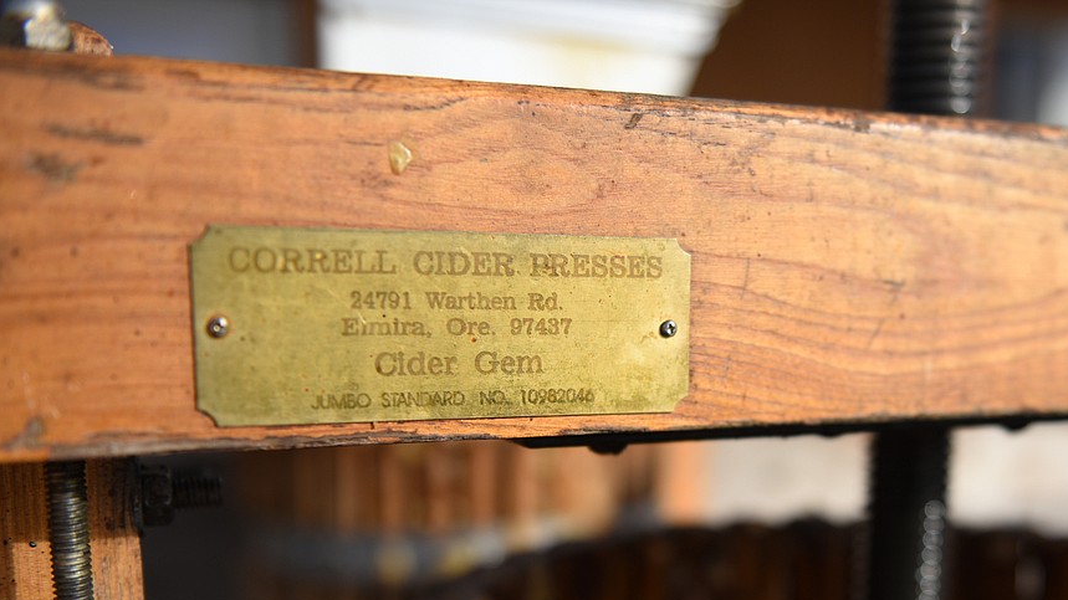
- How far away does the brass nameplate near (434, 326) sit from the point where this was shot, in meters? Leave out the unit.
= 0.361
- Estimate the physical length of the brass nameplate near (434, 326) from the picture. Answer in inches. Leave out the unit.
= 4.3
